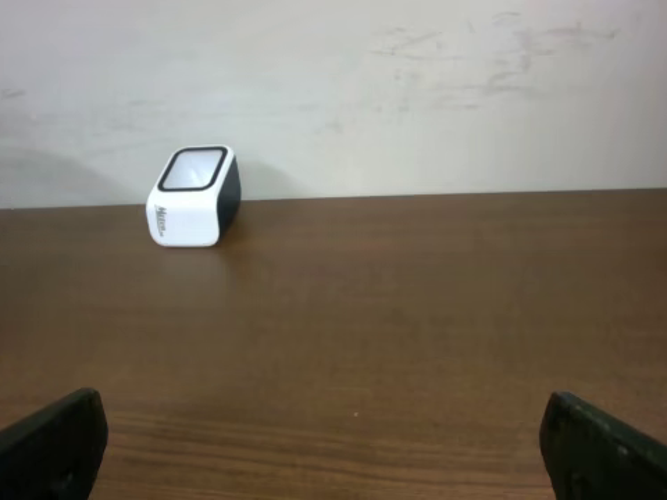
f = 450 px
* **the spot at pixel x=635, y=279 z-depth:** 417 mm
* **the spot at pixel x=248, y=328 camera range:** 399 mm
* **lens-to-spot at pixel x=609, y=270 distance:** 433 mm
* **depth reading for the spot at pixel x=431, y=164:** 599 mm
* **camera proximity the spot at pixel x=186, y=249 vs the spot at pixel x=57, y=478:** The spot at pixel x=57, y=478
* **depth at the spot at pixel x=274, y=204:** 634 mm
* **the spot at pixel x=248, y=328 ↔ the spot at pixel x=274, y=204 distance:** 270 mm
